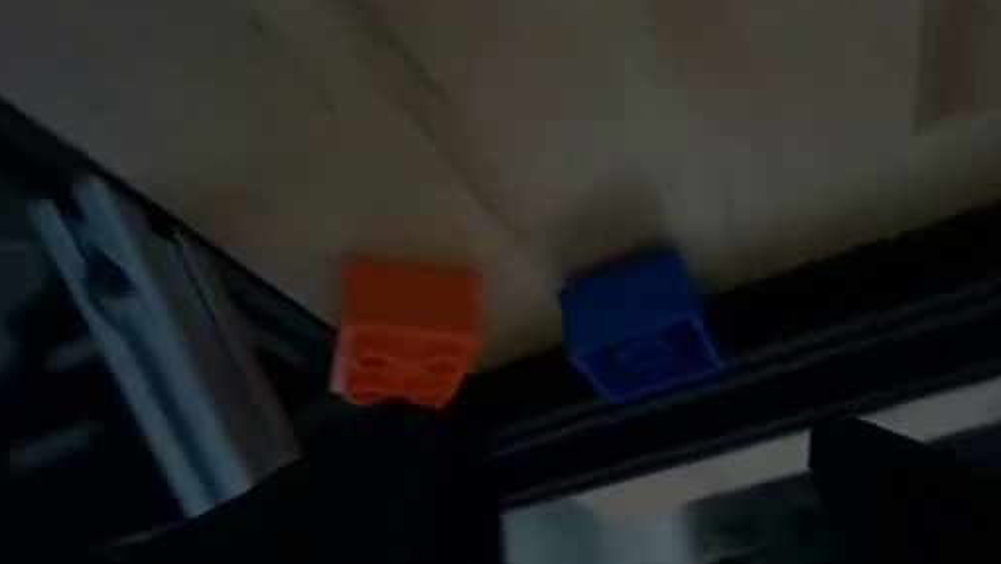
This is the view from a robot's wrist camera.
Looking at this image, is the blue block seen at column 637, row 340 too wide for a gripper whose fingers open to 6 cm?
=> No
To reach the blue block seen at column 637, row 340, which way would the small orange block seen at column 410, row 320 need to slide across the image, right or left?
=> Right
